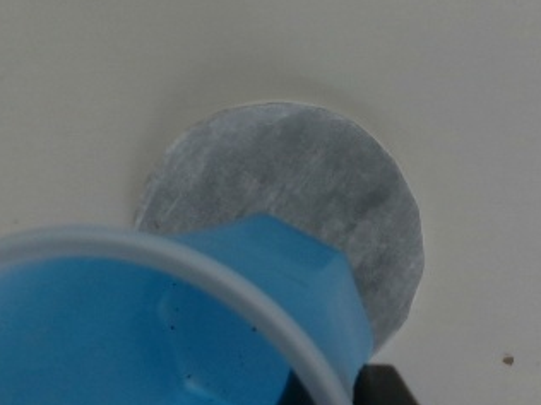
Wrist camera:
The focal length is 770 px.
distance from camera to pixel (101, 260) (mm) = 226
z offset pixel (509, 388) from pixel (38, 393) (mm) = 50
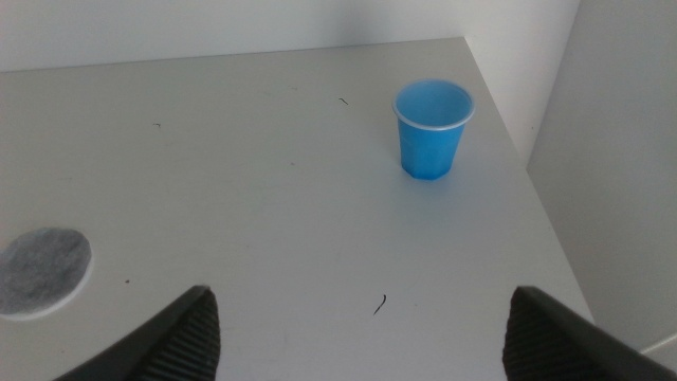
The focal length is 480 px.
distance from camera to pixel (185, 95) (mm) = 584
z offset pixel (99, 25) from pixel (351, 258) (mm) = 183
